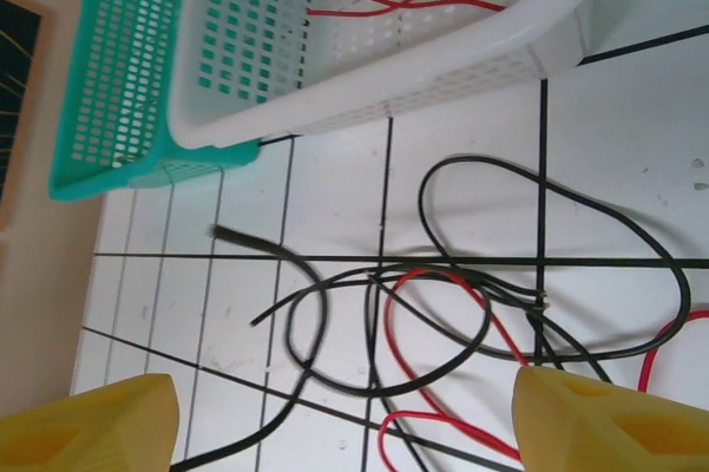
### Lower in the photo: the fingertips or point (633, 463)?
Point (633, 463).

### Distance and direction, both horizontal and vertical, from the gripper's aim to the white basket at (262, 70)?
Left by 5.4 cm, up by 2.0 cm.

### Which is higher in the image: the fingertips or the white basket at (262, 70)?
The white basket at (262, 70).

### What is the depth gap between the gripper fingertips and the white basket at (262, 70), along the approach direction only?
28.8 cm.

